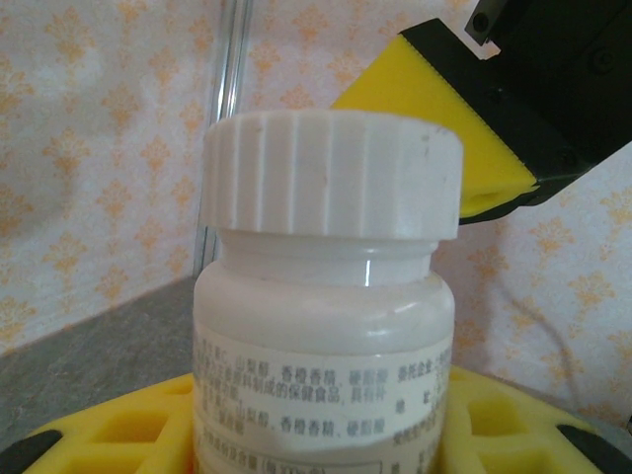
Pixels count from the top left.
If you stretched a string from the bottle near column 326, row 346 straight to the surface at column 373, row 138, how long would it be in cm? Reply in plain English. Around 3.0 cm, point to point.
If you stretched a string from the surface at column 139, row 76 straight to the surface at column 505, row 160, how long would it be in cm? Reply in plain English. Around 53.3 cm, point to point.
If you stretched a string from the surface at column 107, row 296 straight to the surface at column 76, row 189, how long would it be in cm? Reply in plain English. Around 16.9 cm, point to point.
